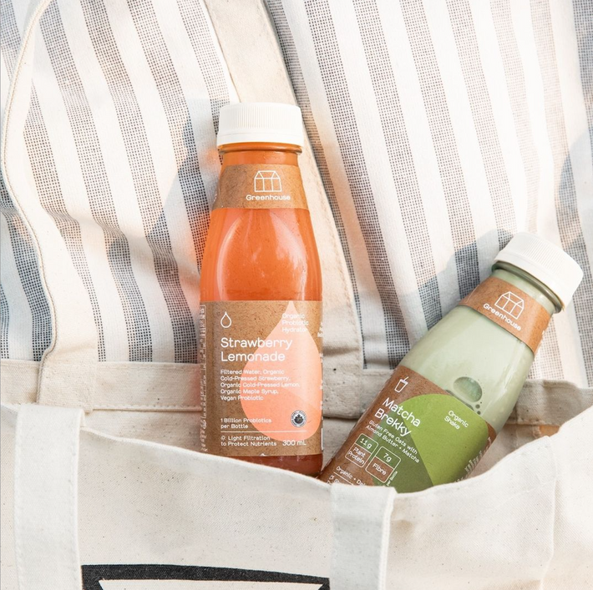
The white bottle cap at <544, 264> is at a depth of 50.3 centimetres.
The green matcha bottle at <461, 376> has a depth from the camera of 49.7 centimetres.
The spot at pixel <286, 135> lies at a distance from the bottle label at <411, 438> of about 15.2 centimetres.
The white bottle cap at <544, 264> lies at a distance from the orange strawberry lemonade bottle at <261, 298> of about 13.5 centimetres.
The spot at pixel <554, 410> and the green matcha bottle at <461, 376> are 6.6 centimetres apart.
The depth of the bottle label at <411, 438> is 49.4 centimetres.
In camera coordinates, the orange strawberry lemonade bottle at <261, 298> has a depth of 49.2 centimetres.
